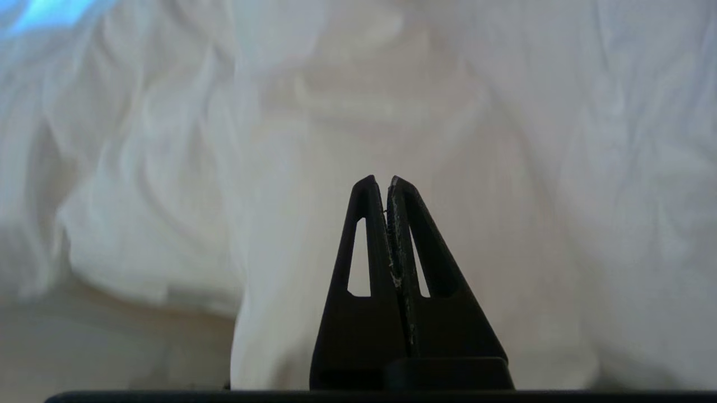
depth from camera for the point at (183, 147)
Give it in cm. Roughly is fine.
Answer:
44 cm
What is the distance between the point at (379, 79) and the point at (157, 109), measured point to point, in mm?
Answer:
285 mm
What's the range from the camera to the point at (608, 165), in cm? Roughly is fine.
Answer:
40 cm
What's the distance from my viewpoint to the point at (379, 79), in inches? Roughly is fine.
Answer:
15 in
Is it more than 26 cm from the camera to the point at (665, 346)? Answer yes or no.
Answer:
Yes
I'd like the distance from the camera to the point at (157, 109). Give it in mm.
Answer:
454 mm
